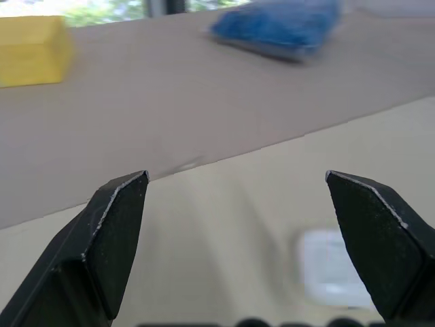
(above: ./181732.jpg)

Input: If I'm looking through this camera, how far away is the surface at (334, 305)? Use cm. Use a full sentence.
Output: Seen from the camera, the surface at (334, 305) lies at a depth of 13.7 centimetres.
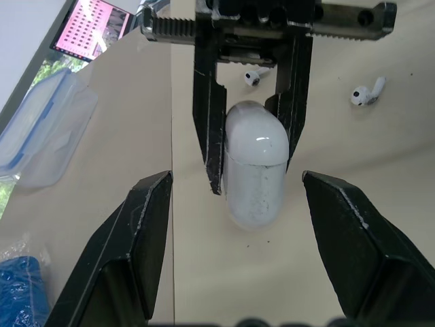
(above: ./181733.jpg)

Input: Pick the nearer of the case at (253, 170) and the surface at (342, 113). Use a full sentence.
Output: Out of the case at (253, 170) and the surface at (342, 113), closest to the camera is the case at (253, 170).
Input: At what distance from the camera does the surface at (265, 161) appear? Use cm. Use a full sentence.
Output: The photo places the surface at (265, 161) at a depth of 9.8 centimetres.
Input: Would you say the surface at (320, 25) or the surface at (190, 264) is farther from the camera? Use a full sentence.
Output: Looking at the surface at (320, 25) and the surface at (190, 264), the one further back is the surface at (190, 264).
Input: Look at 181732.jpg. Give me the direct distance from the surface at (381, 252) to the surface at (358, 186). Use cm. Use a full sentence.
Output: The surface at (381, 252) and the surface at (358, 186) sit about 2.0 centimetres from each other.
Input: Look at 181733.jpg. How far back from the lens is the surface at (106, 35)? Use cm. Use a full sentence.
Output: In camera coordinates, the surface at (106, 35) has a depth of 87.3 centimetres.
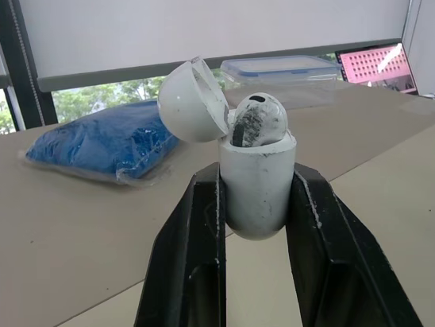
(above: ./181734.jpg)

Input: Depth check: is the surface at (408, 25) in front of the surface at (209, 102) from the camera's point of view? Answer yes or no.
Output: No
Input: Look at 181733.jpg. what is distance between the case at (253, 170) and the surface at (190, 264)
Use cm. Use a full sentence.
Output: The real-world distance between the case at (253, 170) and the surface at (190, 264) is approximately 14.5 centimetres.
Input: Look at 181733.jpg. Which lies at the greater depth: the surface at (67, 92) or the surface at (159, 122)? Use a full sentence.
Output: Seen from the camera, of the surface at (67, 92) and the surface at (159, 122) the further one is the surface at (67, 92).
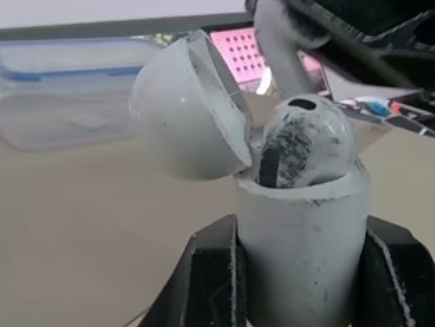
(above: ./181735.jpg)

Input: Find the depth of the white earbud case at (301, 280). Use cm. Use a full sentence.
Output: Seen from the camera, the white earbud case at (301, 280) lies at a depth of 7.7 centimetres.
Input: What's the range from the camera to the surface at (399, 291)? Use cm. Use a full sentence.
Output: The surface at (399, 291) lies at roughly 6.8 centimetres from the camera.
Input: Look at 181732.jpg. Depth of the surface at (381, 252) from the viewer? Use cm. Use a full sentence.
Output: The distance from the camera to the surface at (381, 252) is 7.1 centimetres.
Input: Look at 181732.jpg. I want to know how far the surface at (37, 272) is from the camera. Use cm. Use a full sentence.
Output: Relative to the camera, the surface at (37, 272) sits at a depth of 5.5 centimetres.
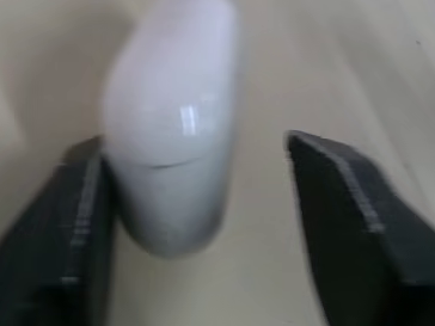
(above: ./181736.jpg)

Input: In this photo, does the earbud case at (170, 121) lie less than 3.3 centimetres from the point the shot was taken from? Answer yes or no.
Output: No
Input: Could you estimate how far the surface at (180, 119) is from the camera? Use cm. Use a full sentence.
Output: The surface at (180, 119) appears at a camera distance of 7.7 centimetres.
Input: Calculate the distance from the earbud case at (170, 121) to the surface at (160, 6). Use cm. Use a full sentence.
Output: The distance from the earbud case at (170, 121) to the surface at (160, 6) is 3.4 centimetres.
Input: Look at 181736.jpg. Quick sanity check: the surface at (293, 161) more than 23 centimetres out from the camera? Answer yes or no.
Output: No
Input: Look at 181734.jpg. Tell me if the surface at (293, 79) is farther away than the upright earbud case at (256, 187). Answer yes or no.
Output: Yes
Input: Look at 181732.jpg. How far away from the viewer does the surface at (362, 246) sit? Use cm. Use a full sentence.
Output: The estimated depth of the surface at (362, 246) from the camera is 7.9 centimetres.
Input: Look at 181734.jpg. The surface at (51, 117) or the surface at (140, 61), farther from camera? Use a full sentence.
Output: From the camera's viewpoint, the farther of the surface at (51, 117) and the surface at (140, 61) is the surface at (140, 61).
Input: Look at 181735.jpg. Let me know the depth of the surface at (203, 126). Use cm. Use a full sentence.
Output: Looking through the camera, the surface at (203, 126) is about 7.2 centimetres away.
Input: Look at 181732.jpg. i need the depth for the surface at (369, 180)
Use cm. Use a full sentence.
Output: From the lens, the surface at (369, 180) is about 8.3 centimetres away.
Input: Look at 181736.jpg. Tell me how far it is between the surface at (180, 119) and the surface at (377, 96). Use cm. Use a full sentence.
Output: Going straight from the surface at (180, 119) to the surface at (377, 96) covers 18.0 centimetres.
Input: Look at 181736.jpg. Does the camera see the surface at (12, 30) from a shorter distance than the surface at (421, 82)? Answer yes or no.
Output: Yes
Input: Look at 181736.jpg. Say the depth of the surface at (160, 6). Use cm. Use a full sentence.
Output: The distance from the camera to the surface at (160, 6) is 9.7 centimetres.
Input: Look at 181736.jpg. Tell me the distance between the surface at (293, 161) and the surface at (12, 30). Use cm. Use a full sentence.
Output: A straight line from the surface at (293, 161) to the surface at (12, 30) would be 6.7 centimetres long.
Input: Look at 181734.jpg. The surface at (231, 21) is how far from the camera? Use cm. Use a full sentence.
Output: The distance between the camera and the surface at (231, 21) comes out to 77.8 centimetres.
